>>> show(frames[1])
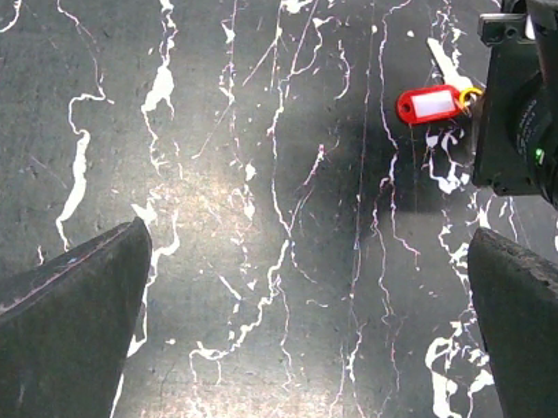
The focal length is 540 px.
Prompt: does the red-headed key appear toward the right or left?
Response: right

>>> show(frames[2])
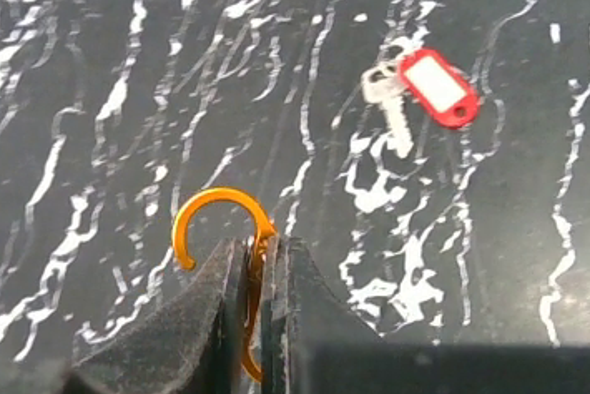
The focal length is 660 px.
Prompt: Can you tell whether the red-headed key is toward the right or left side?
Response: right

